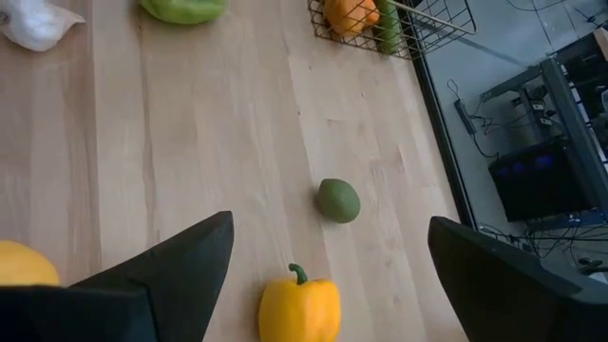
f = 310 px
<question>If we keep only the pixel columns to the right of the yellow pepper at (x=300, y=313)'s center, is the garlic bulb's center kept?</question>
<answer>No.</answer>
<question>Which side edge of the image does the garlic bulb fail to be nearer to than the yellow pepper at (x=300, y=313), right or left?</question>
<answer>Right.</answer>
